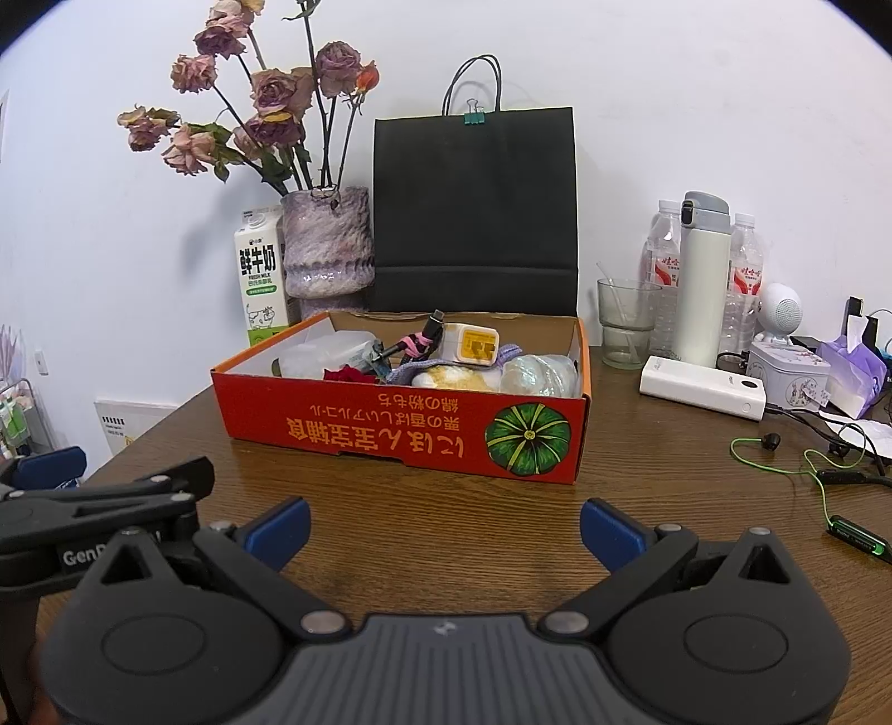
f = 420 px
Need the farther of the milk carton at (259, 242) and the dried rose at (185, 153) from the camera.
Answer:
milk carton
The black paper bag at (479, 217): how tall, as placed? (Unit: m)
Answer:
0.310
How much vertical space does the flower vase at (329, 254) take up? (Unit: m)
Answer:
0.225
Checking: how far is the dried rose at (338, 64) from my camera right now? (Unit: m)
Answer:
0.334
